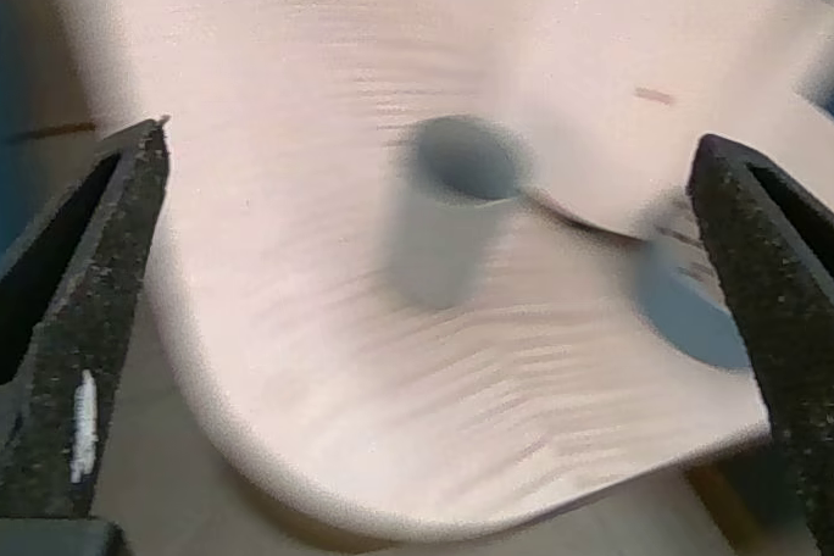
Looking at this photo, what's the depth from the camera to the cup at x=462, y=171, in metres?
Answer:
0.491 m from the camera.
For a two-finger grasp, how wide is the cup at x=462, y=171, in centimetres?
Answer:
About 6.3 cm across.
